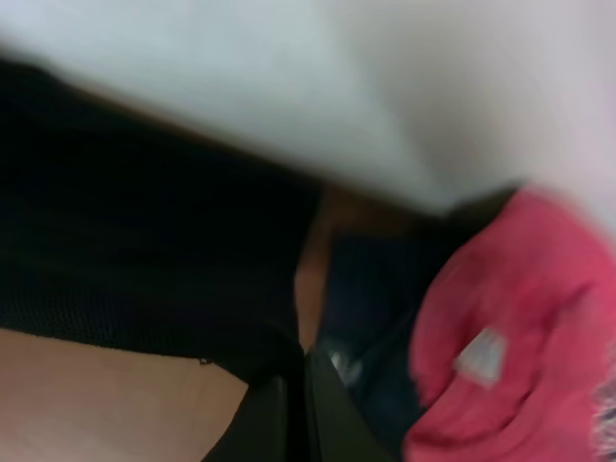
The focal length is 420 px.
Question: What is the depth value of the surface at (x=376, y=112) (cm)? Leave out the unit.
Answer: 34.3

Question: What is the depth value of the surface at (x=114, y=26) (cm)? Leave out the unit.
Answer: 34.4

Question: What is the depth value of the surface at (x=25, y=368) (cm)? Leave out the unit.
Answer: 34.9

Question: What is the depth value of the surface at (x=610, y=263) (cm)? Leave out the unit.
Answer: 32.2

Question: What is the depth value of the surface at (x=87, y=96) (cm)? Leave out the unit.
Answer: 44.1

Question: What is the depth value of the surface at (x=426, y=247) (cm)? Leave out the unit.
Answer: 38.4

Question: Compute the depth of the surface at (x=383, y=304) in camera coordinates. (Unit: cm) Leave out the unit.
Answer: 36.8

